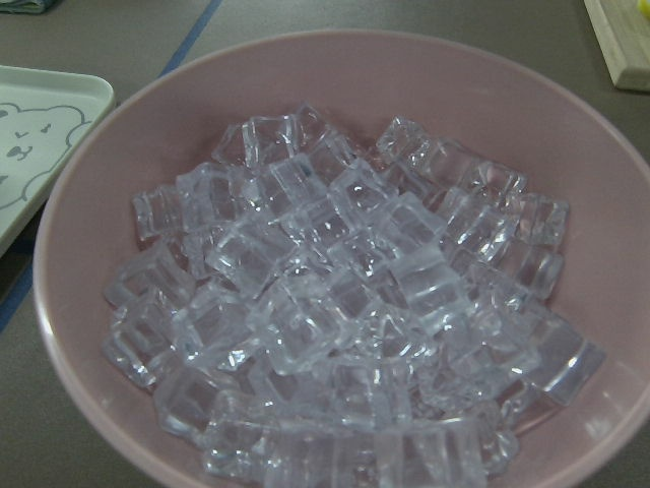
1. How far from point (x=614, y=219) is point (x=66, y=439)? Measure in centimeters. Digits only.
23.7
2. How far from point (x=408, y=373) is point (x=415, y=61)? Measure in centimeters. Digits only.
14.4
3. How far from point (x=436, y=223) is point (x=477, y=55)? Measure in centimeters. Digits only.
7.8
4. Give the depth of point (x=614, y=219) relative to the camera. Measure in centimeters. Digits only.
17.1
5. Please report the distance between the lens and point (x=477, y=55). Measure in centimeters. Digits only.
20.6
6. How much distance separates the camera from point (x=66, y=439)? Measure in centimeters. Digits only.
20.1
